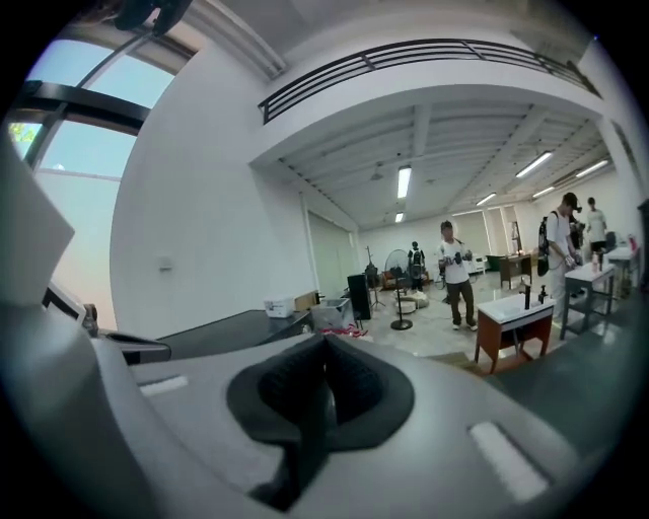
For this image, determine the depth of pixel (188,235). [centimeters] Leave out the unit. 87.2
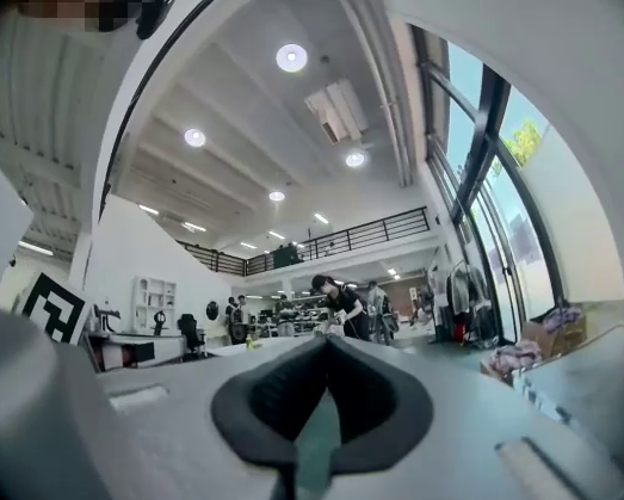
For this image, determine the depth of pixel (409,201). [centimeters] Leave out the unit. 454.5
